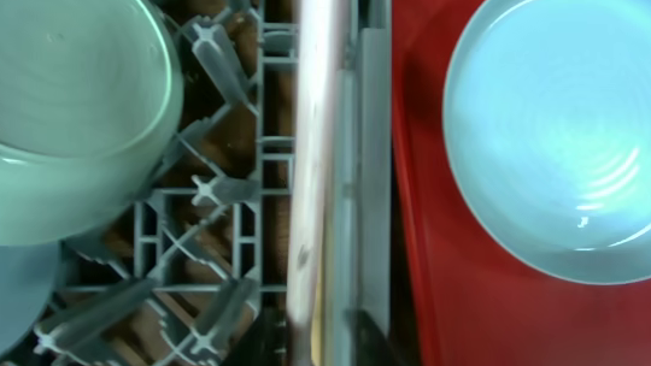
distance from camera to the spot at (218, 134): 21.1 cm
closest between the spot at (438, 199) and the spot at (259, 347): the spot at (259, 347)
the spot at (587, 301) distance from viewpoint: 23.9 cm
more remote of the spot at (171, 94) and the spot at (7, 193): the spot at (171, 94)
the spot at (134, 153) range from camera: 13.8 cm
est. distance the spot at (7, 193) to the spot at (171, 94): 6.3 cm
